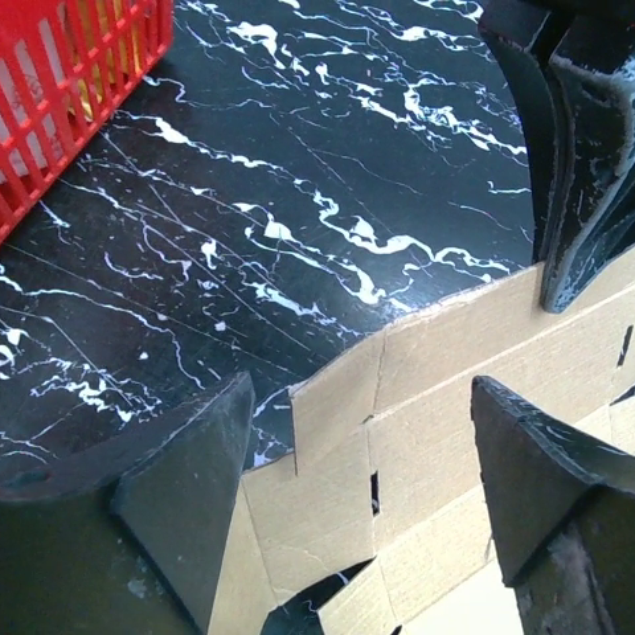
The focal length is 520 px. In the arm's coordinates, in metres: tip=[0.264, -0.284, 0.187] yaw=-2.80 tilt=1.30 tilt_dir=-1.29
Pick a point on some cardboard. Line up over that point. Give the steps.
Cardboard: pixel (382, 426)
Where the gripper would land: (347, 406)
Gap right in the image ≈ 0.018 m
Gap up in the image ≈ 0.001 m
Image right, in the arm's axes = (cos(yaw), sin(yaw)) = (cos(-2.80), sin(-2.80)) = (-0.942, -0.335)
Image up, in the arm's axes = (-sin(yaw), cos(yaw)) = (0.335, -0.942)
Move = gap right * image right + gap up * image up = 0.018 * (-0.942, -0.335) + 0.001 * (0.335, -0.942) = (-0.017, -0.007) m
Target = tip + move = (0.264, -0.284) + (-0.017, -0.007) = (0.247, -0.291) m
Distance to move = sqrt((-0.017)^2 + (-0.007)^2) = 0.018 m
Lined up before moving (within 0.02 m)? 0.018 < 0.02, so yes
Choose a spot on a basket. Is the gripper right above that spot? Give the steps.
Basket: pixel (36, 72)
Where the gripper would land: (347, 406)
Gap right in the image ≈ -0.157 m
Gap up in the image ≈ 0.182 m
Image right, in the arm's axes = (cos(yaw), sin(yaw)) = (cos(-2.80), sin(-2.80)) = (-0.942, -0.335)
Image up, in the arm's axes = (-sin(yaw), cos(yaw)) = (0.335, -0.942)
Move = gap right * image right + gap up * image up = -0.157 * (-0.942, -0.335) + 0.182 * (0.335, -0.942) = (0.209, -0.119) m
Target = tip + move = (0.264, -0.284) + (0.209, -0.119) = (0.473, -0.403) m
Distance to move = sqrt(0.209^2 + (-0.119)^2) = 0.241 m
Lined up (within 0.02 m)? 0.241 >= 0.02, so no
